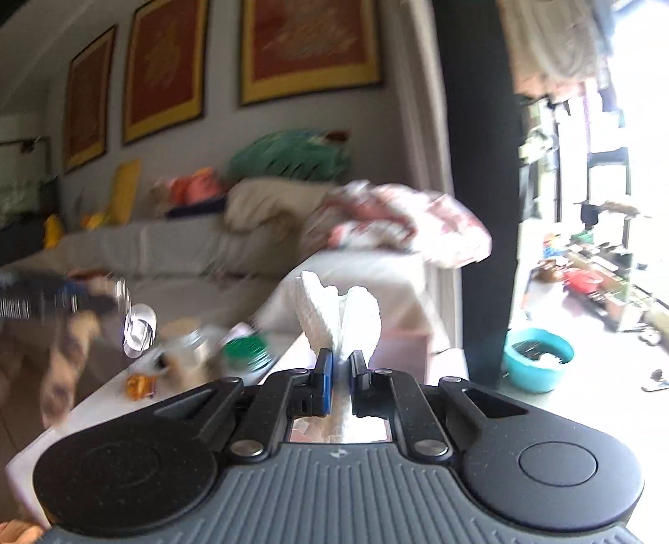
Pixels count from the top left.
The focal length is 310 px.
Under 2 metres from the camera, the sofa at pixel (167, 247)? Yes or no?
Yes
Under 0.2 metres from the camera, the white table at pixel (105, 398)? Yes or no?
No
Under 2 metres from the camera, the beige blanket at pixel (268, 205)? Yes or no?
Yes
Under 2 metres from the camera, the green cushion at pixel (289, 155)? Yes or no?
Yes
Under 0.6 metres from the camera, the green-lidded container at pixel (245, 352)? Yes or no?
Yes
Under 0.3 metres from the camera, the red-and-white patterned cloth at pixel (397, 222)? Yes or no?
No
